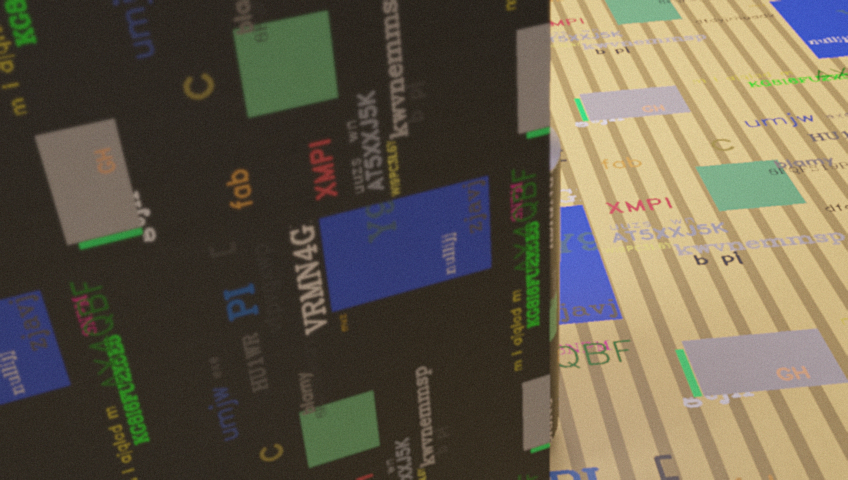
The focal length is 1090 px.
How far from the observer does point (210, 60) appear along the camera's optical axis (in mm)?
203

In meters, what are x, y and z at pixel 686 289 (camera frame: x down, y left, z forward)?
(0.021, -0.112, 0.468)

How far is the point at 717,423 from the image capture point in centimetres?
40.1

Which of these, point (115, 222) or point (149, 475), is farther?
point (149, 475)

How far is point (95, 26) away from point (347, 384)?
104 mm

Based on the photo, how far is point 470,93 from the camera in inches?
8.93

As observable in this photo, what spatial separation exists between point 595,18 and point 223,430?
0.520m

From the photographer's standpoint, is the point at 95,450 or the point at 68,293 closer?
the point at 68,293

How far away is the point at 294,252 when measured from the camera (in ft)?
0.759

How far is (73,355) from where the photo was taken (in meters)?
0.225

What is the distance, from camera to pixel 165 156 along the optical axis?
0.687ft

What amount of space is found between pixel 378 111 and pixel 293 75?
2.0 cm

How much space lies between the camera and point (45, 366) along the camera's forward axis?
22.4cm

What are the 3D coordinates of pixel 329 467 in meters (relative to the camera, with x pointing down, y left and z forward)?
(0.056, 0.023, 0.268)

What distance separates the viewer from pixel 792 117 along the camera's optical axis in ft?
1.919

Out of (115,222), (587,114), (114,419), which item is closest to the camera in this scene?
(115,222)

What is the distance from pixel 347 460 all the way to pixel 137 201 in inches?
3.60

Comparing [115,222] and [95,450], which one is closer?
[115,222]

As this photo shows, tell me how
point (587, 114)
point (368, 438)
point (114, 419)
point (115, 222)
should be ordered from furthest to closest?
point (587, 114) > point (368, 438) > point (114, 419) > point (115, 222)

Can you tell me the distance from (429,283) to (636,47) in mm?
457

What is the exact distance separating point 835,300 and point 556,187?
0.182 meters

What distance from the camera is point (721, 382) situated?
41.9cm

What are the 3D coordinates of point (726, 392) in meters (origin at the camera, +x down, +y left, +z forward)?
(0.058, -0.114, 0.414)
